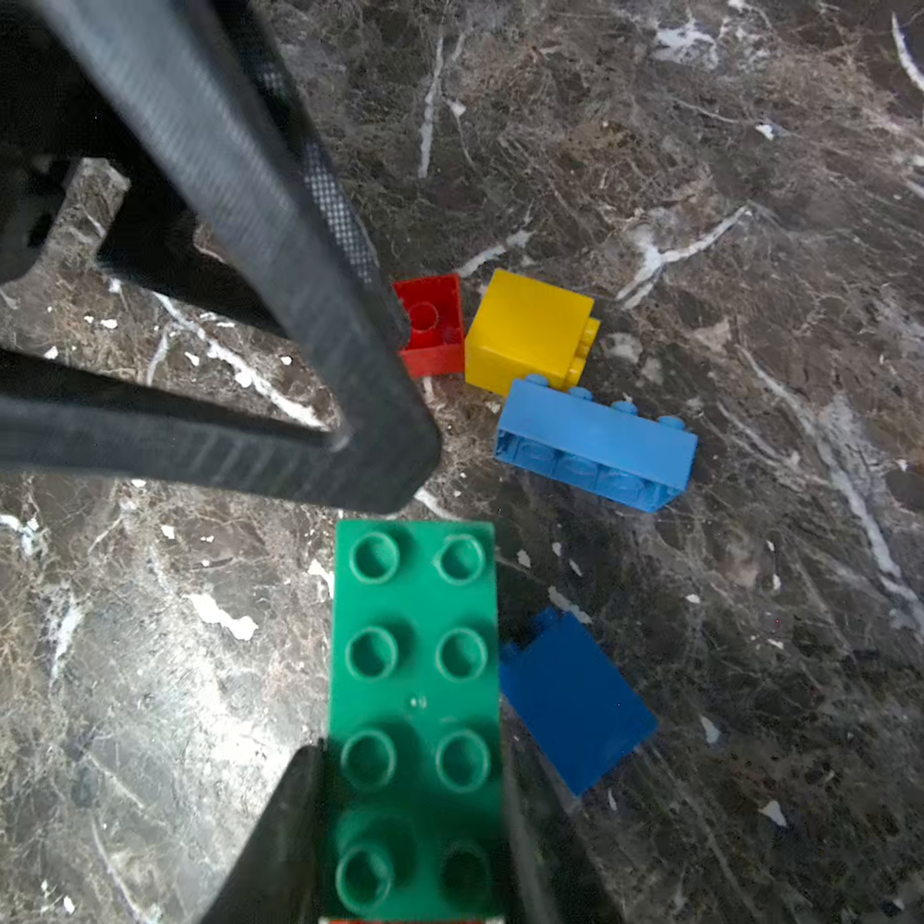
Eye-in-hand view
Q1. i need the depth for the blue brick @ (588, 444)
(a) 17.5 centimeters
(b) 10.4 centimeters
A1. (a) 17.5 centimeters

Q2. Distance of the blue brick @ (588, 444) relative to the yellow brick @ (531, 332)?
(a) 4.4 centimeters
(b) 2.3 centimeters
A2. (a) 4.4 centimeters

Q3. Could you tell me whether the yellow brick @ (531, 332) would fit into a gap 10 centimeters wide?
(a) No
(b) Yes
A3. (b) Yes

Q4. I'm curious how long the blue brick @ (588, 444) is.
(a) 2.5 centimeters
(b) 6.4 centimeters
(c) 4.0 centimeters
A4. (b) 6.4 centimeters

